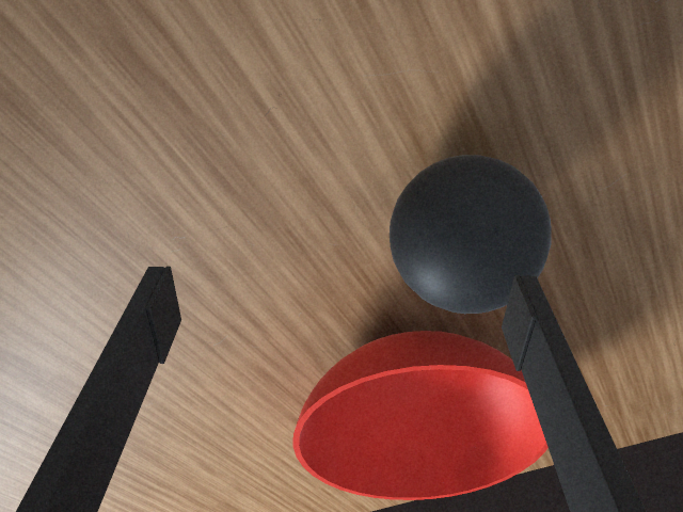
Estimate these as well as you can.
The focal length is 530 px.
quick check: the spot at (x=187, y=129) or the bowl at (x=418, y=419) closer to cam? Of the two, the spot at (x=187, y=129) and the bowl at (x=418, y=419), the one nearest the camera is the spot at (x=187, y=129).
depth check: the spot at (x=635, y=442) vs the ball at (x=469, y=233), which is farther Ranking the spot at (x=635, y=442) and the ball at (x=469, y=233) by depth, the farther comes out as the spot at (x=635, y=442).
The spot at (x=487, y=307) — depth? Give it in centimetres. From where the picture was taken, the spot at (x=487, y=307) is about 17.8 cm away.
